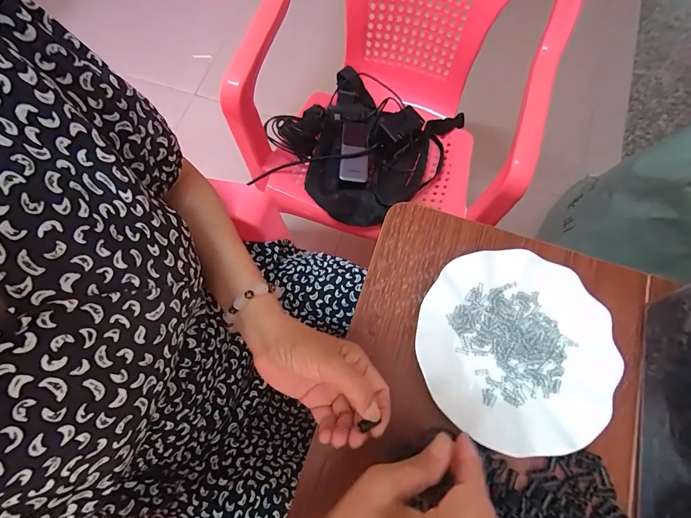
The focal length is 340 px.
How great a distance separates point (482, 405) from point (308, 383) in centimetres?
16.6

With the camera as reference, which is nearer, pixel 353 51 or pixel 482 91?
pixel 353 51

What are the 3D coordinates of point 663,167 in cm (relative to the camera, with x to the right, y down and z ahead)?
(52.2, -15.0, 56.6)

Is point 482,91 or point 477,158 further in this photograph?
point 477,158

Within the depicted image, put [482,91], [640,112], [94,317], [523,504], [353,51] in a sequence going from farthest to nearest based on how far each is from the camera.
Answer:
[640,112] > [482,91] > [353,51] > [523,504] > [94,317]

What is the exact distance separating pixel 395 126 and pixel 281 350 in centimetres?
49.5

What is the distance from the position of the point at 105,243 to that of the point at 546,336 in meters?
0.383

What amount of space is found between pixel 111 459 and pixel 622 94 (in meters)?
1.501

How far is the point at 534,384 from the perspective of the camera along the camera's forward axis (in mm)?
336

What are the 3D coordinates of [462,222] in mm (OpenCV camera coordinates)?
(133, -41, 390)

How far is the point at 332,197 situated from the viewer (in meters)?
0.609

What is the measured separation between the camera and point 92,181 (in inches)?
8.57

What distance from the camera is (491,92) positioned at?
0.882 meters

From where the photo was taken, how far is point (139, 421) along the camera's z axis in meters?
0.228

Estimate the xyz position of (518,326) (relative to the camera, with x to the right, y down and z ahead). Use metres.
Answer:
(0.175, 0.068, 0.348)

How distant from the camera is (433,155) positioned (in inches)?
27.16

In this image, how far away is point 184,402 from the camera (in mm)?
338

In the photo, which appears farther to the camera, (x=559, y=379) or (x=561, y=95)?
(x=561, y=95)

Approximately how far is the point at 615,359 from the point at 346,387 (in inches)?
10.53

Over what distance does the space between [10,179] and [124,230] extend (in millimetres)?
60

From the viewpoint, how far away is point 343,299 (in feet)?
1.485

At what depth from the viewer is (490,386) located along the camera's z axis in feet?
1.095

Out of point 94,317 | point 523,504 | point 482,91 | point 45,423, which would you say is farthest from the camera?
point 482,91
